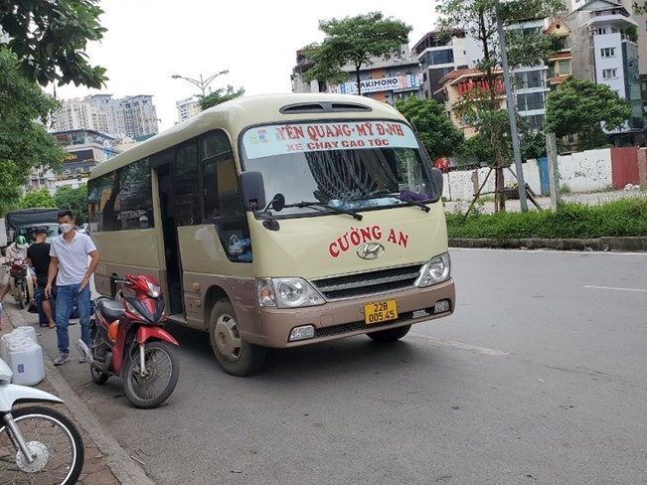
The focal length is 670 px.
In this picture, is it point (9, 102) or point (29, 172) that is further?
point (29, 172)

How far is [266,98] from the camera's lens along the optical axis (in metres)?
6.42

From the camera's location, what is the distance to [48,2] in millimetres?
5843

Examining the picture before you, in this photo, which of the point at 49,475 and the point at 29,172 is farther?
the point at 29,172

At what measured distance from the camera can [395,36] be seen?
37.1 metres

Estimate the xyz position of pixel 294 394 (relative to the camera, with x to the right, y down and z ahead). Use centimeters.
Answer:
(-25, 131, 578)

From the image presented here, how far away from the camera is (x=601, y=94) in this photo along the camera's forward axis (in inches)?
2351

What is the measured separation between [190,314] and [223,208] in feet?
5.00

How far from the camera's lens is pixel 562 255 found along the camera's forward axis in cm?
1405

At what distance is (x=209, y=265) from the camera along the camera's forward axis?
6.76 meters

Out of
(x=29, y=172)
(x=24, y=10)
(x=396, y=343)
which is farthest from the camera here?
(x=29, y=172)

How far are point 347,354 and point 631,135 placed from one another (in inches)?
2886

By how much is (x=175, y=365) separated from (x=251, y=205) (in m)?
1.51

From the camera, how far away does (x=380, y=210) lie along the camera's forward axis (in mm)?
6191

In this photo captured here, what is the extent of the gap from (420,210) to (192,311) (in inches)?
107

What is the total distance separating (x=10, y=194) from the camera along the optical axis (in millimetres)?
37475

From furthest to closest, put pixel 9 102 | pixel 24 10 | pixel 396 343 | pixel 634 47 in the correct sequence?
pixel 634 47
pixel 9 102
pixel 396 343
pixel 24 10

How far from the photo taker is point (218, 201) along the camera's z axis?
6.55 m

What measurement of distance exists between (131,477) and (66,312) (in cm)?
400

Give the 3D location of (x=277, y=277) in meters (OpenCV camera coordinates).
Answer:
(-0.39, 0.30, 5.71)

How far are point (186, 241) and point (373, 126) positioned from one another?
2.42m

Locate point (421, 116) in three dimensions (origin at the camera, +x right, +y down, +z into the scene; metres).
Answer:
(8.83, -11.31, 60.64)

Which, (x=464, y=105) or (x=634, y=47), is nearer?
(x=464, y=105)
